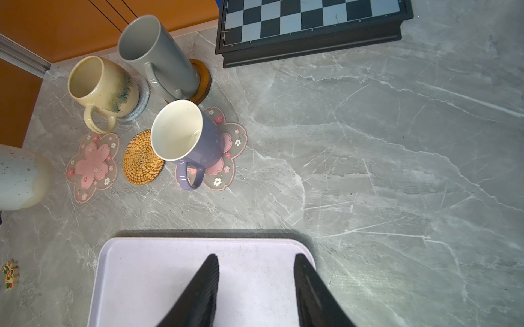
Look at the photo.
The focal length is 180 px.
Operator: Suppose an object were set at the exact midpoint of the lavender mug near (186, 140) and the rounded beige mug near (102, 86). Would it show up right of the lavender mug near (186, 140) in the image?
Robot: no
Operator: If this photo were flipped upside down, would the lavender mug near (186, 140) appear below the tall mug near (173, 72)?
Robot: no
